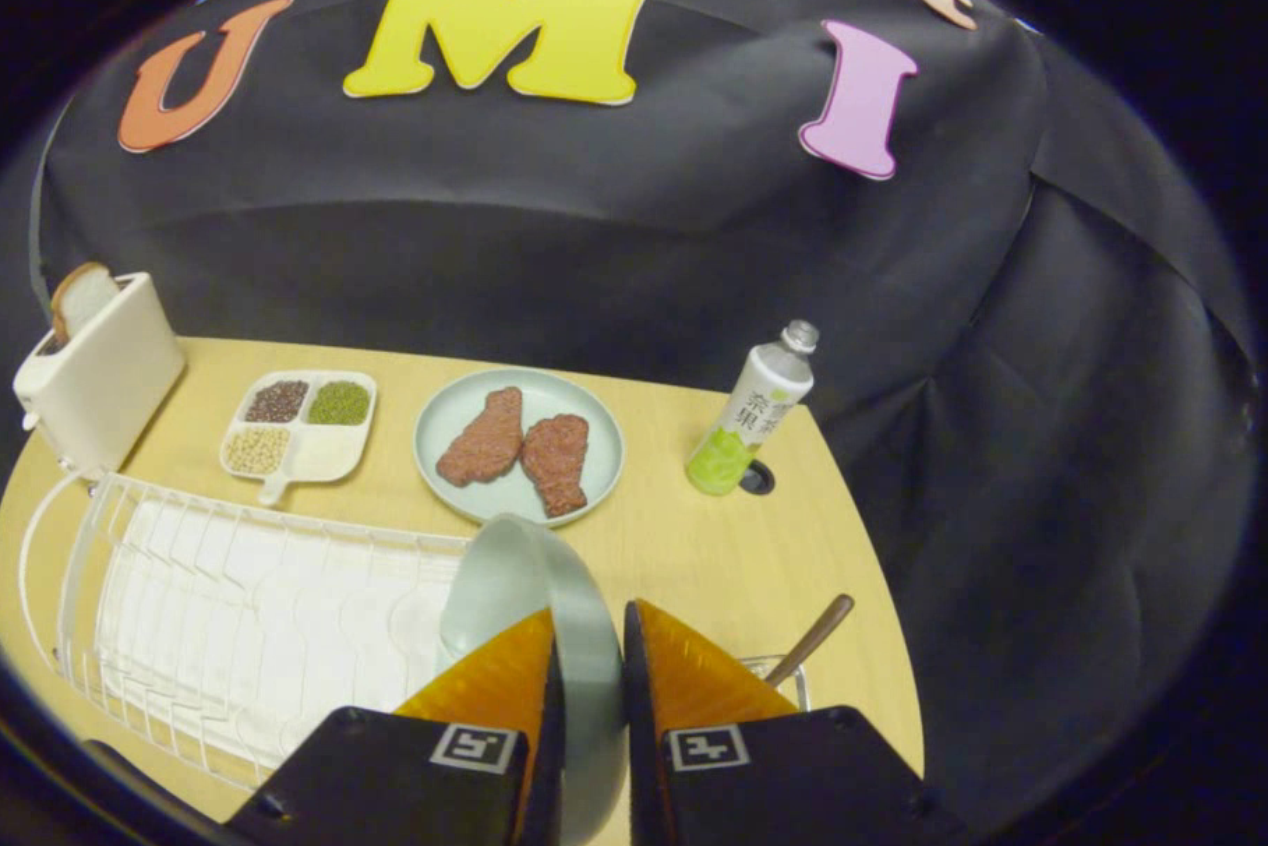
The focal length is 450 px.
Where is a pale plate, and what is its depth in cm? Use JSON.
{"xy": [554, 397], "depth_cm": 51.1}
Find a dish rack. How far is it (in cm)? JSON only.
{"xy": [288, 648], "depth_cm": 23.7}
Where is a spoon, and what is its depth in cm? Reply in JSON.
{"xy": [840, 606], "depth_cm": 21.9}
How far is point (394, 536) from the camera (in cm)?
32.5
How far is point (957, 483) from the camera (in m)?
0.64
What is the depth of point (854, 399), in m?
0.78
